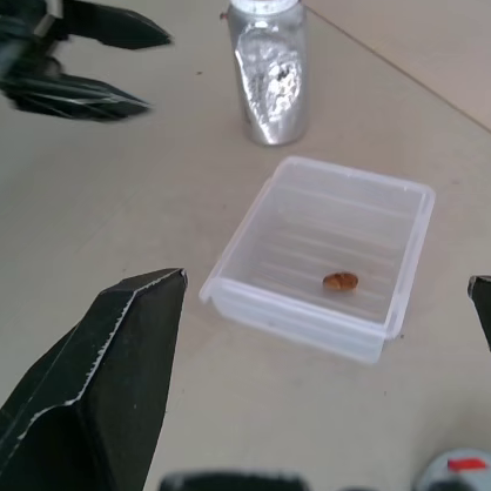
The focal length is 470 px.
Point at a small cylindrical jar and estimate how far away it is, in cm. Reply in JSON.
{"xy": [267, 11], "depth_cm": 29.4}
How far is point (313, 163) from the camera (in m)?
0.28
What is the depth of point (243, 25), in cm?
30.3
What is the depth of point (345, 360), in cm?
24.9
